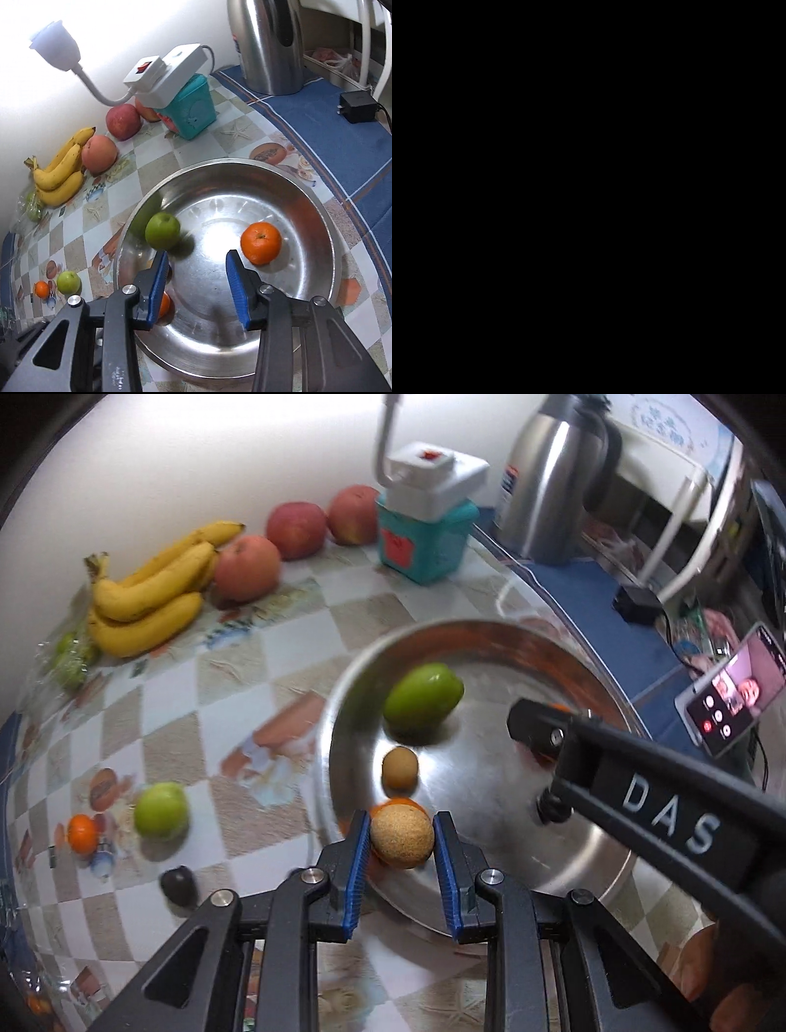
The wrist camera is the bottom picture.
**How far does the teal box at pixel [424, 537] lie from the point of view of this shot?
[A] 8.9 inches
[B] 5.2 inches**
[A] 8.9 inches

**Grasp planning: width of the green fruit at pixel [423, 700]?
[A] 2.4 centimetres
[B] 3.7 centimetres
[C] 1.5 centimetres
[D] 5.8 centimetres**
[B] 3.7 centimetres

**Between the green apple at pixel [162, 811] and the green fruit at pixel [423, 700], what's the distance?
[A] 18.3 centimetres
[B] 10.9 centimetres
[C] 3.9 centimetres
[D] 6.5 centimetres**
[A] 18.3 centimetres

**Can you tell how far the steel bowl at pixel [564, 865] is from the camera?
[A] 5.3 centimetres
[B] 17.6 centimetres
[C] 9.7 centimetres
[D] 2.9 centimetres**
[B] 17.6 centimetres

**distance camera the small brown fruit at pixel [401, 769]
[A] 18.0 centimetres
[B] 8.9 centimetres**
[A] 18.0 centimetres

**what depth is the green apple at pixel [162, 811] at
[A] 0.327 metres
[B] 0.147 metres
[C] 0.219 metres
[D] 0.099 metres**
[B] 0.147 metres

